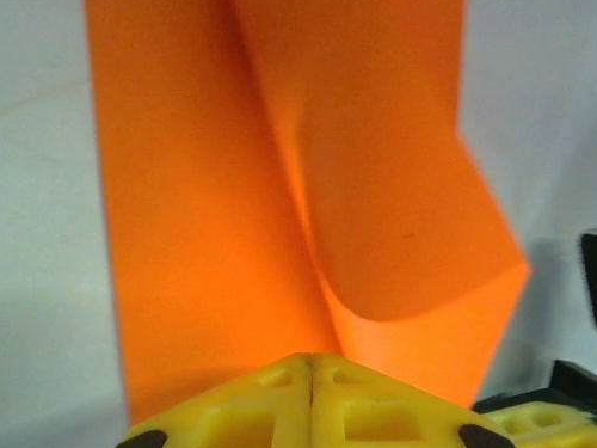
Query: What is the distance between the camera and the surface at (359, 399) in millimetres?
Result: 73
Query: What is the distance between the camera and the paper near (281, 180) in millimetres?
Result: 106
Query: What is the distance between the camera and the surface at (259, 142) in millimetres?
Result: 102
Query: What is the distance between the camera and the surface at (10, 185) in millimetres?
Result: 76
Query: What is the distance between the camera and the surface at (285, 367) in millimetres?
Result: 85
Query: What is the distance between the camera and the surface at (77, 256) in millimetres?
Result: 84
